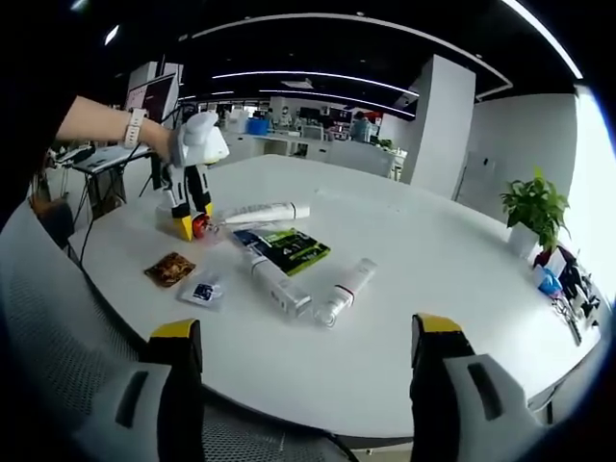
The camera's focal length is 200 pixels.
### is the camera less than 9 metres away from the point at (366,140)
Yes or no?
yes

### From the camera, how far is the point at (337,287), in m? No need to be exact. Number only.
0.23

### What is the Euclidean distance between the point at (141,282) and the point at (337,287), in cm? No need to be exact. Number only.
26

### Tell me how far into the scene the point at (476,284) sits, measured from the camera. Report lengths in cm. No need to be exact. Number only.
30

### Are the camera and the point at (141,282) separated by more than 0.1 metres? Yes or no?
yes

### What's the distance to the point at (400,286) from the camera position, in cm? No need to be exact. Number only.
29

